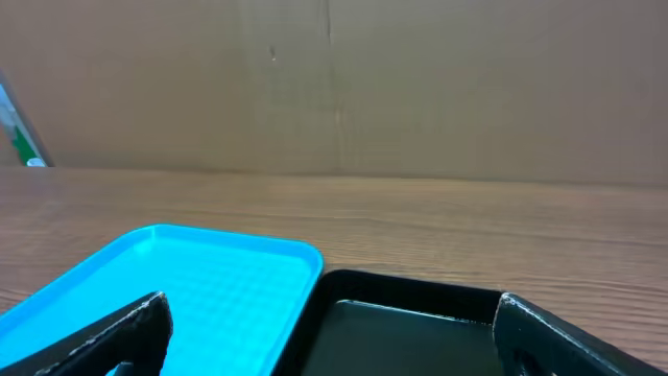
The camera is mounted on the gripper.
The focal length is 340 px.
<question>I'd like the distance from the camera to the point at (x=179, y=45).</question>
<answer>61.4 centimetres</answer>
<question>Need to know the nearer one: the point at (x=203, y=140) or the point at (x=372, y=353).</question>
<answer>the point at (x=372, y=353)</answer>
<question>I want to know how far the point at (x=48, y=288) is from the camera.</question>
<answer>38.2 centimetres</answer>
